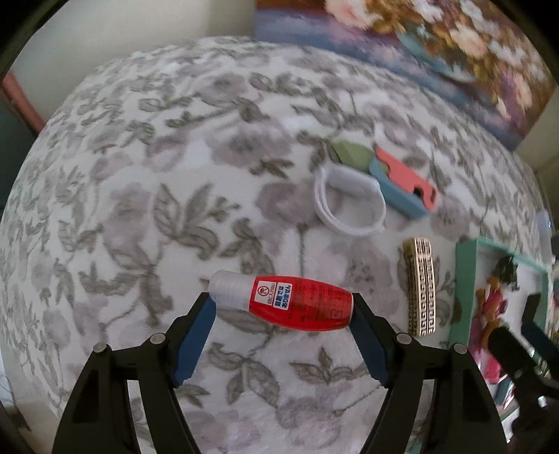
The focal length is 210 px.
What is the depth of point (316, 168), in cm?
17.5
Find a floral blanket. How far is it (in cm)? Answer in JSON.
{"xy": [175, 166], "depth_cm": 17.1}
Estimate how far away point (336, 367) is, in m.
0.133
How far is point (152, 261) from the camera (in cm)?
14.9
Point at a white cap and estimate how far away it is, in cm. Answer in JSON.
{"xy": [230, 289], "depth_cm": 10.2}
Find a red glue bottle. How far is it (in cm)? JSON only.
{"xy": [296, 303], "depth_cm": 9.8}
